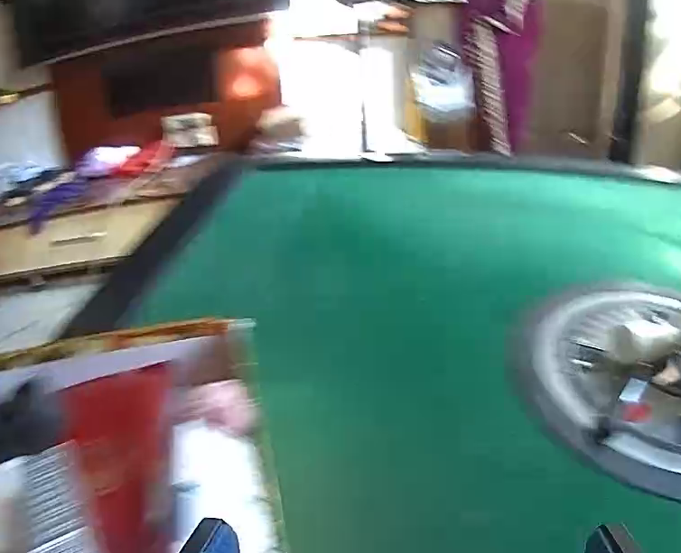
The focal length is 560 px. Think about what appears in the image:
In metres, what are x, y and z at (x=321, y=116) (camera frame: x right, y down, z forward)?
(-0.088, -0.675, 2.278)

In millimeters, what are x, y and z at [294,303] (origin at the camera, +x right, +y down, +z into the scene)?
(-34, 20, 420)

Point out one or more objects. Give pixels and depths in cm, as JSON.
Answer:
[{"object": "green felt table", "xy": [463, 310], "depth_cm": 39.7}, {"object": "printed can", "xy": [52, 527], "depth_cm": 17.3}, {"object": "red carton", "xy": [120, 455], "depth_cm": 24.9}]

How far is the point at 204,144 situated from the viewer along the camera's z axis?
233.1cm

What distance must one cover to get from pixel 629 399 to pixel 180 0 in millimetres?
2195

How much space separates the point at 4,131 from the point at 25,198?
47.0 cm

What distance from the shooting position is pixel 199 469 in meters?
0.21

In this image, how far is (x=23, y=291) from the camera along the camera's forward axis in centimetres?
219.9

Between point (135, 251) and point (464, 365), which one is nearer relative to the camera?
point (464, 365)

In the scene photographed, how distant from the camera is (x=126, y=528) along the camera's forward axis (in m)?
0.21

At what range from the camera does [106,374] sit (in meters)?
0.32

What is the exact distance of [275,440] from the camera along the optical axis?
0.967ft

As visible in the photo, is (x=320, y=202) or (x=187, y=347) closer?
(x=187, y=347)

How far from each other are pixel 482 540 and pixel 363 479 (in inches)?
2.72

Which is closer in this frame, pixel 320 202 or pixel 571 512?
pixel 571 512

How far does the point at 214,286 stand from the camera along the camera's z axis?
45.5 centimetres

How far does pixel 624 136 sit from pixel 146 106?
192.3 cm

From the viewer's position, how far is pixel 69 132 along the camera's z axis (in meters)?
2.32
